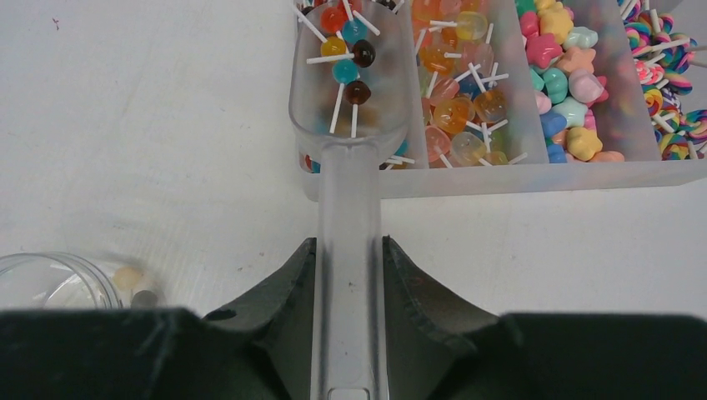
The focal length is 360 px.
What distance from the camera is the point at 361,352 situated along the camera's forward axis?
11.0 centimetres

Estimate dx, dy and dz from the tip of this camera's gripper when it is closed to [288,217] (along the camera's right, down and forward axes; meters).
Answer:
(-0.044, -0.008, 0.098)

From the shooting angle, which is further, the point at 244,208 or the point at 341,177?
the point at 244,208

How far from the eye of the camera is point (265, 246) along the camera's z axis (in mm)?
241

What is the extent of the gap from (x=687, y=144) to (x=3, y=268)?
455 mm

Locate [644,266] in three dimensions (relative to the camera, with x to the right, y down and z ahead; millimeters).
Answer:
(202, 44, 249)

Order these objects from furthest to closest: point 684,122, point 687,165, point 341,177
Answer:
point 684,122 → point 687,165 → point 341,177

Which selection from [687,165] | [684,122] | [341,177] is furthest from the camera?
[684,122]

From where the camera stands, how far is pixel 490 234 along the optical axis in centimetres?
25.1

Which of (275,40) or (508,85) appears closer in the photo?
(508,85)

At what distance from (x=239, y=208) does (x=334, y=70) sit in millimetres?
122

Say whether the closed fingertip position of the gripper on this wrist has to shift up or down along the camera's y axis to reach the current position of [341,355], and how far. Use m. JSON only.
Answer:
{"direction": "down", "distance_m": 0.029}

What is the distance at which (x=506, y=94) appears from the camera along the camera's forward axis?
243 millimetres

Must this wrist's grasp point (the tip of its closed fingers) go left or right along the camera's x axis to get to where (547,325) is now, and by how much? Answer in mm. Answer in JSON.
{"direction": "right", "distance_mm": 19}

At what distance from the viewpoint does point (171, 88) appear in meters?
0.269

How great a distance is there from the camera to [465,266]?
0.244 meters

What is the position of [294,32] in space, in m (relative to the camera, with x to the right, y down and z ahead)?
(-0.048, -0.137, 0.286)

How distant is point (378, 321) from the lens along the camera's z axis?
0.118m

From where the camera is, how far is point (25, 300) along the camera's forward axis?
0.225 metres

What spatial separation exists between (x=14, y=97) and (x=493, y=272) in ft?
1.199

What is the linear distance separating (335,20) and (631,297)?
10.28 inches

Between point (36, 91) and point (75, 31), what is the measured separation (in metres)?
0.056

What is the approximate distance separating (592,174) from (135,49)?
0.340 m

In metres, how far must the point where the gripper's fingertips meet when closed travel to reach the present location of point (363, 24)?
0.116

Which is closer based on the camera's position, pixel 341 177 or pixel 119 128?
pixel 341 177

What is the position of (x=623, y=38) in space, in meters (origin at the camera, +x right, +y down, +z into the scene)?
(0.180, -0.110, 0.238)

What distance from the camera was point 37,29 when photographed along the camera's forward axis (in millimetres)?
277
